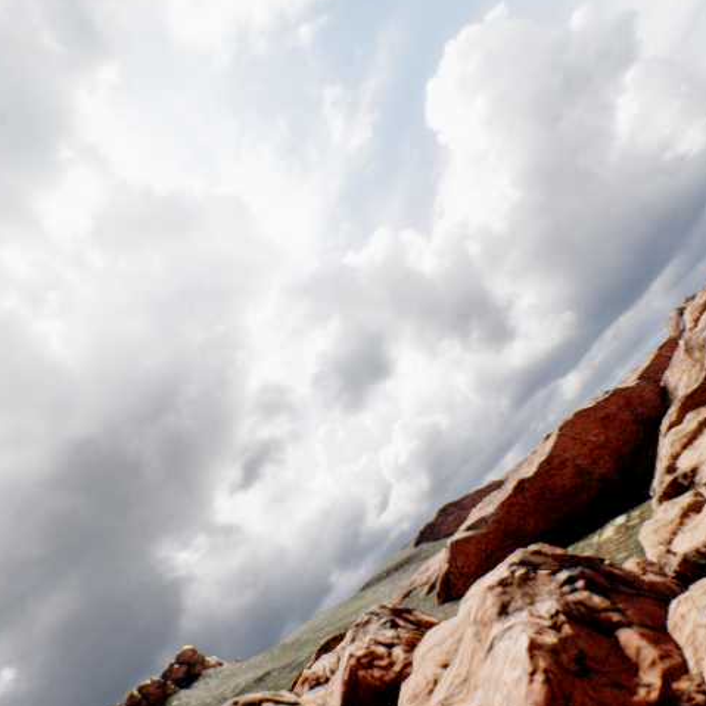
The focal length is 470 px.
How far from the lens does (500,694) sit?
1902 centimetres

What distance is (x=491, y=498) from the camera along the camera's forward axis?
6674 cm

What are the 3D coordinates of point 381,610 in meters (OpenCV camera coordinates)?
(2.73, 26.82, 47.16)

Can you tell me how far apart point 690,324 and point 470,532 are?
4922 centimetres

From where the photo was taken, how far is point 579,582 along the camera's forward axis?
2265 centimetres

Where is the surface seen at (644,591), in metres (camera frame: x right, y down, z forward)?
(13.79, 11.54, 22.94)

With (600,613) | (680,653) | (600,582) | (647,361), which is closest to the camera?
(680,653)

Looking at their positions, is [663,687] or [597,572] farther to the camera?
[597,572]

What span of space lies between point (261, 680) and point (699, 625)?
67.2 metres

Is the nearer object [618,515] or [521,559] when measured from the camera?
[521,559]

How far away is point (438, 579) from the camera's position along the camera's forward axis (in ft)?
189

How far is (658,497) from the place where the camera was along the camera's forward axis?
125ft

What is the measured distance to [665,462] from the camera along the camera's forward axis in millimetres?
41663

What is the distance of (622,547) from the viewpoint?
39137mm

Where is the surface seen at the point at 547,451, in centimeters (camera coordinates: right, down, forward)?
(2301, 1223, 5793)

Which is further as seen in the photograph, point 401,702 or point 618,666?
point 401,702

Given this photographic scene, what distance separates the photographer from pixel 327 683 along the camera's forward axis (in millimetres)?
46571

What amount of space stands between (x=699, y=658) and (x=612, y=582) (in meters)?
5.56

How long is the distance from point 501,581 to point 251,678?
62.5 meters

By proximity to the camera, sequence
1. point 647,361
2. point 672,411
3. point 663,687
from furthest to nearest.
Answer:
point 647,361
point 672,411
point 663,687

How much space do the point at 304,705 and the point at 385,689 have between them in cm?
727

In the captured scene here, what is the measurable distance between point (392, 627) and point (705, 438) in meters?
30.4

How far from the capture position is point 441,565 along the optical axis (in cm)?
6467
